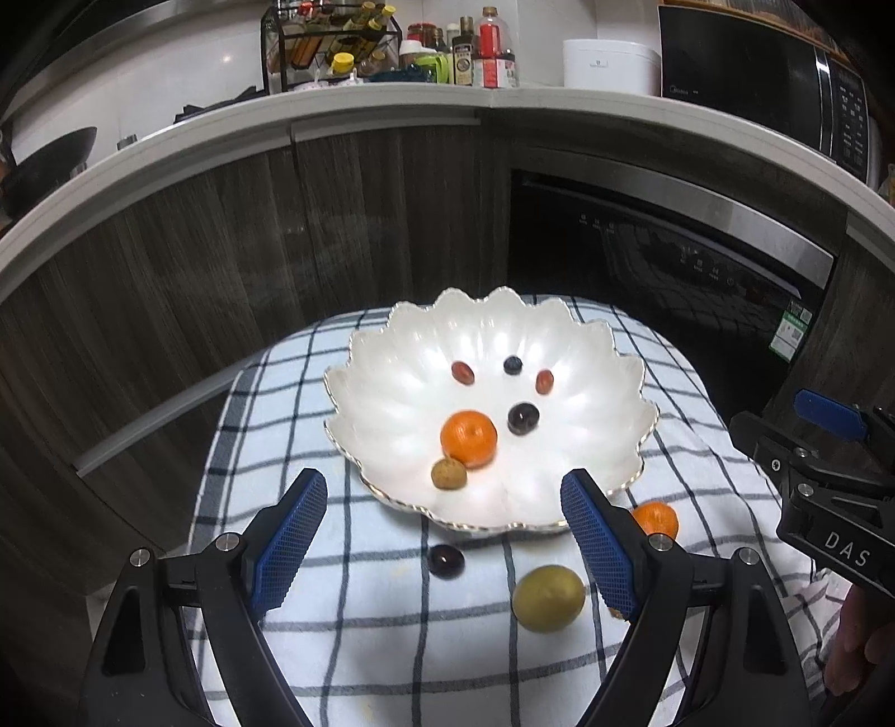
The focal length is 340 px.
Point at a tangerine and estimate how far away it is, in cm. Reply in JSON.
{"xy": [467, 433], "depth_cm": 27.0}
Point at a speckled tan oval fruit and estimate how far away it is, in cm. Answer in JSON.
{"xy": [448, 473], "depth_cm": 25.7}
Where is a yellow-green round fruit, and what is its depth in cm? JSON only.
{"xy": [548, 599], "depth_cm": 16.9}
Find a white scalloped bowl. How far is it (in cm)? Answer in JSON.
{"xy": [396, 392], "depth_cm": 34.4}
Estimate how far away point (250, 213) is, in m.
0.384
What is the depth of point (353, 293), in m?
0.569
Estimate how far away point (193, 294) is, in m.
0.387
